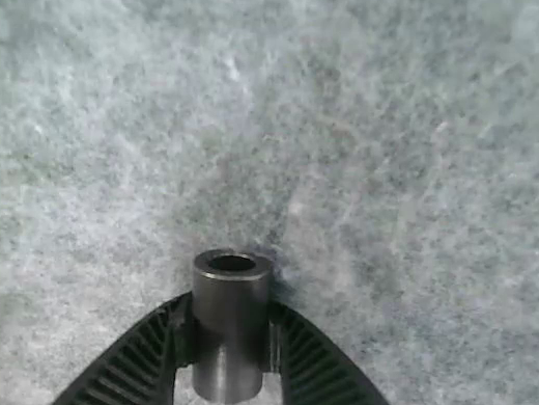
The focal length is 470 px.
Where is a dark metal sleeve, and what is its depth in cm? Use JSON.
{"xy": [232, 279], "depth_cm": 10.4}
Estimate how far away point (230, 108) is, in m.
0.110
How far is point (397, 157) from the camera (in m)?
0.112
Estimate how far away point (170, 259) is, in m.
0.123
